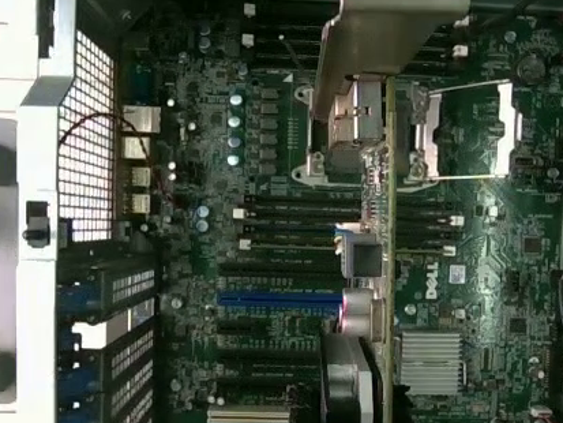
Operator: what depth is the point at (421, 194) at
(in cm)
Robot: Around 37.3 cm
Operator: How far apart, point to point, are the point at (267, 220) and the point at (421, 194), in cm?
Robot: Around 10.9 cm
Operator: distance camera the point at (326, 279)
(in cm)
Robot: Around 37.2 cm
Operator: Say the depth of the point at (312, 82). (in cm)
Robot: Around 37.8 cm
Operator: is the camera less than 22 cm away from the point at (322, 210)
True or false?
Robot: False
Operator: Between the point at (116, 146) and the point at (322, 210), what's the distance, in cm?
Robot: Around 14.0 cm
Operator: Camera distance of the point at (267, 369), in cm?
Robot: Around 37.4 cm
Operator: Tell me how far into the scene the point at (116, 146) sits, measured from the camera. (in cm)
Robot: Around 34.6 cm
